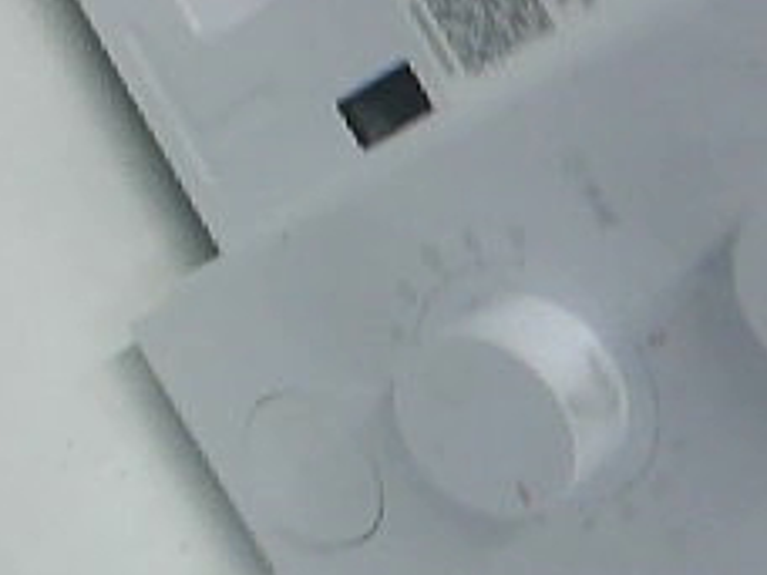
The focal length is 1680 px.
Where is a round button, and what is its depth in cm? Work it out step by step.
Location: (513, 401)
Opposite edges: (416, 459), (611, 361)
Span in the image = √((611 - 416)² + (459 - 361)²) = 218 px
Physical span ≈ 3.9 cm
Distance from the camera = focal length · physical span / span in the image = 1680 · 3.9 / 218 = 30.1 cm
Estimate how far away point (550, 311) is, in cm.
28.4
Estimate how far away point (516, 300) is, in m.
0.288
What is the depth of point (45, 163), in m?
0.380
